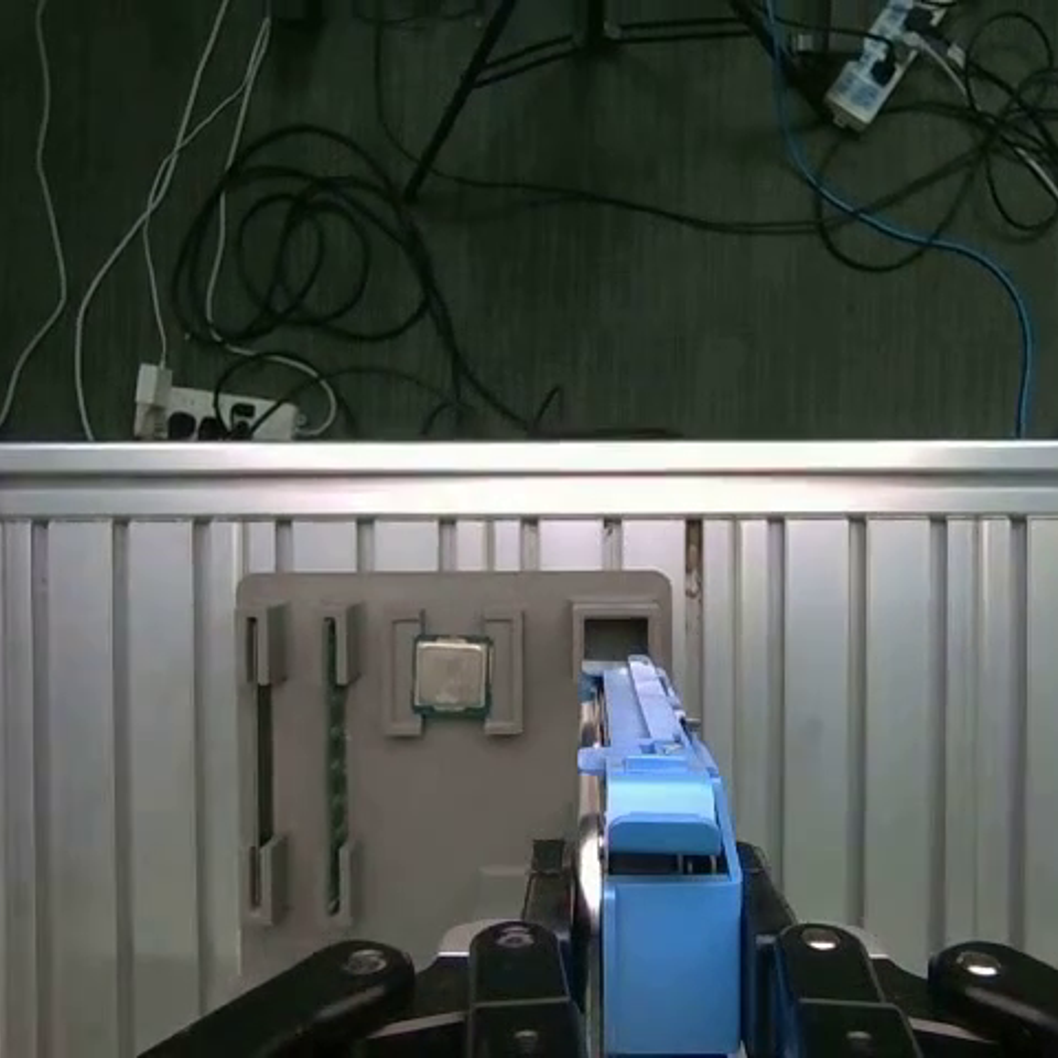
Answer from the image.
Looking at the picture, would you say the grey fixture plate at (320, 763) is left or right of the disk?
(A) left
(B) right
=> A
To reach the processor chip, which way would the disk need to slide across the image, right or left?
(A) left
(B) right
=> A
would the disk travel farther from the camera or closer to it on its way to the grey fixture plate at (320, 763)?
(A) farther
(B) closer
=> A
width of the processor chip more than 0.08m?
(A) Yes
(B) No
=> B
